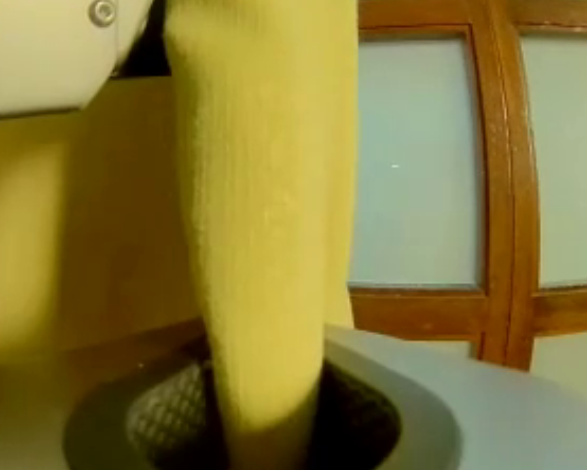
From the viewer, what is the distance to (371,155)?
259 millimetres

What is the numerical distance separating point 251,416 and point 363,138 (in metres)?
0.23

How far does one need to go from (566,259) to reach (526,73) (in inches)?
6.34

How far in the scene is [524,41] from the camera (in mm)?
215

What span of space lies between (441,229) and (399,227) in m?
0.03

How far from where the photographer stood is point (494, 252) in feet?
0.79

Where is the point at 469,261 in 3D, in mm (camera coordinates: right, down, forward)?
(141, 26, 248)

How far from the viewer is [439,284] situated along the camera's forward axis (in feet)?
0.84

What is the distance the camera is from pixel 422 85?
24.3 centimetres

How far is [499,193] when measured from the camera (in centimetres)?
23.5

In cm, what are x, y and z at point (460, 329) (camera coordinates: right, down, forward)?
(13.4, 8.0, 25.0)

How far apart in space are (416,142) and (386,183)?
0.138 ft

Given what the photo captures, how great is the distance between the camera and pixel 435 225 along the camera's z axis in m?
0.25

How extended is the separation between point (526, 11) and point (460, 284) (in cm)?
25.0

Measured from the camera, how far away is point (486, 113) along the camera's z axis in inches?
9.02

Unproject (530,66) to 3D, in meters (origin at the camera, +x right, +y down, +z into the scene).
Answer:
(0.212, -0.133, 0.218)

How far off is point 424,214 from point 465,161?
55mm

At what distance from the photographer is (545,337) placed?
0.772 feet
